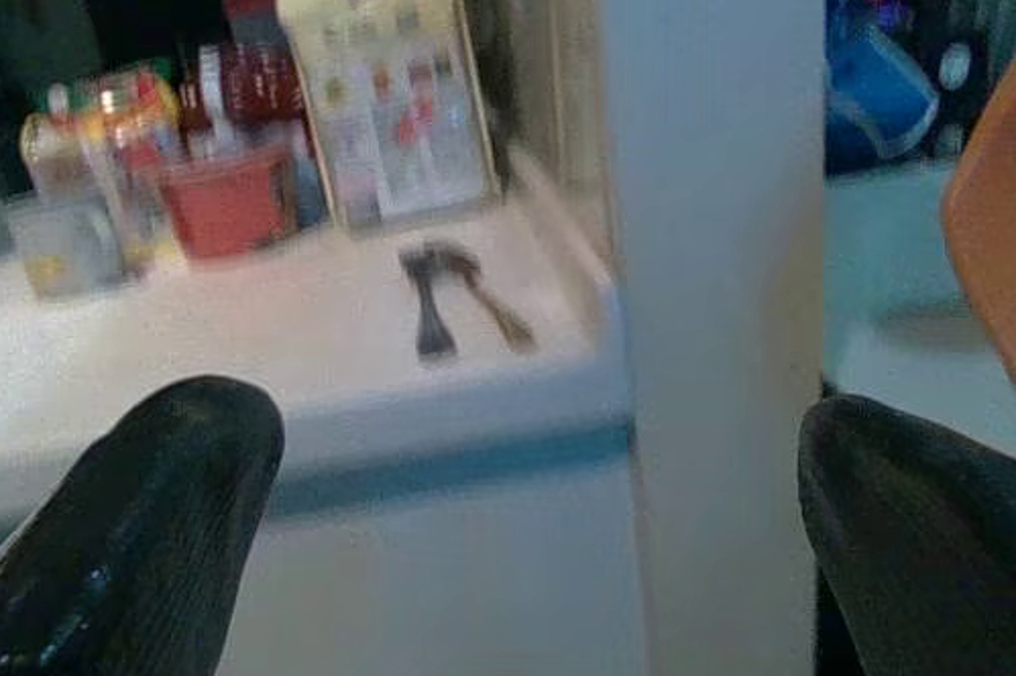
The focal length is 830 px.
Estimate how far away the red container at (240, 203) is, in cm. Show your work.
Physical size ≈ 10.0 cm
Opposite edges: (171, 217), (291, 193)
Size in pixels = sqrt((291 - 171)^2 + (217 - 193)^2) = 122 px
Depth = focal length * physical size / size in pixels = 830 * 10.0 / 122 = 68.0 cm
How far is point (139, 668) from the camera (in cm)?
6.6
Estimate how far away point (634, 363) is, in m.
0.399
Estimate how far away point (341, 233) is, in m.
0.708
